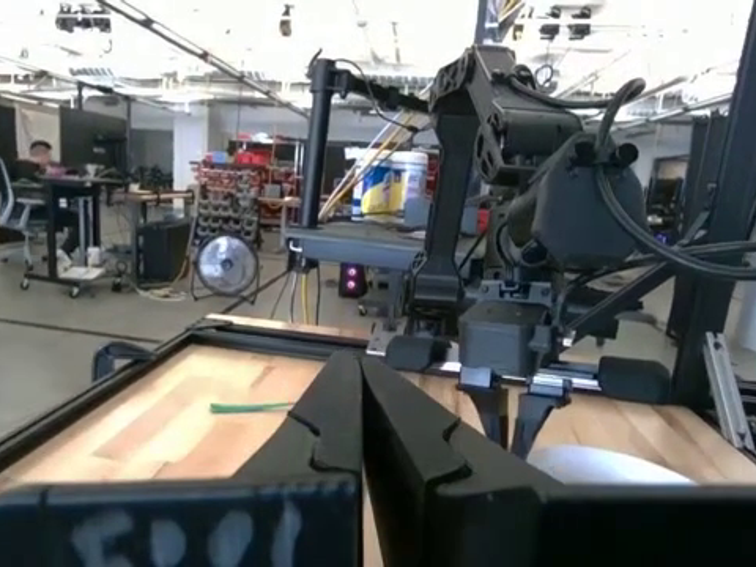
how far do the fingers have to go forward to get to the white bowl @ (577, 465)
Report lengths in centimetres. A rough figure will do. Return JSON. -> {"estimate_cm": 22}
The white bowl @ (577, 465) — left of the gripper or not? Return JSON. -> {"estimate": false}
